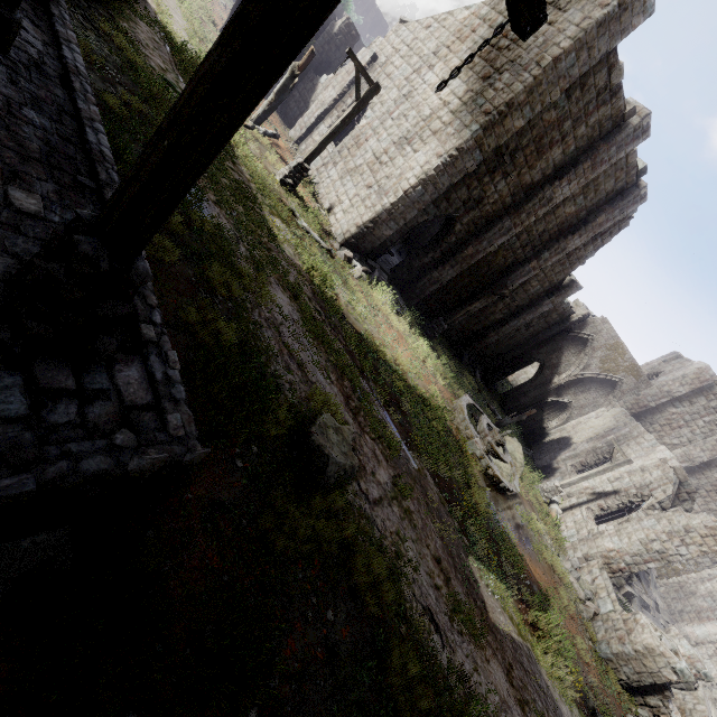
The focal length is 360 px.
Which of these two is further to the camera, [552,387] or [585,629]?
[552,387]

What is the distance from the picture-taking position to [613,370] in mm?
27250

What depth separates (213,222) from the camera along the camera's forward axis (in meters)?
8.23

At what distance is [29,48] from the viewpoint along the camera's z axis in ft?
17.3

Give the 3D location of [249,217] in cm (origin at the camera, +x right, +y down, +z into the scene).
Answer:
(-301, -387, 988)

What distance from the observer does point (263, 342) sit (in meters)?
7.15

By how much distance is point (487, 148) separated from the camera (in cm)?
1338

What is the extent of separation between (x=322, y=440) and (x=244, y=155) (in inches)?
412

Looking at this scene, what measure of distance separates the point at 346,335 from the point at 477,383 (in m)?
17.7

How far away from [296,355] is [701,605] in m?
36.3

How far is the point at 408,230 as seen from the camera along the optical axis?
16016 mm

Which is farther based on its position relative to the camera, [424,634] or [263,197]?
[263,197]

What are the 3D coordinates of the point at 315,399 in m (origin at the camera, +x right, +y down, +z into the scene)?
(-0.86, 0.82, 7.16)

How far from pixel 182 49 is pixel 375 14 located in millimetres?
89780

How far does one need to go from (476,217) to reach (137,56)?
529 inches

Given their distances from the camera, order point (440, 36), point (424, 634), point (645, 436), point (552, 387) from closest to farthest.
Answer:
point (424, 634)
point (440, 36)
point (645, 436)
point (552, 387)

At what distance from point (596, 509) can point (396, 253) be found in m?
18.8

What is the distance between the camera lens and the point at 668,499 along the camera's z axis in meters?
16.9

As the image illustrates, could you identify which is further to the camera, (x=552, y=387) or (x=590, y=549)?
(x=552, y=387)

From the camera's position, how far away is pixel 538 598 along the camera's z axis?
32.7 ft

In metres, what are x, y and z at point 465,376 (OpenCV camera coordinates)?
(6.66, 1.15, 22.33)

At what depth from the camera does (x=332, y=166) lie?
58.9 feet

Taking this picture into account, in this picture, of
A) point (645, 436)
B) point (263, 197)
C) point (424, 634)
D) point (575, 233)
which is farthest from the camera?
point (645, 436)
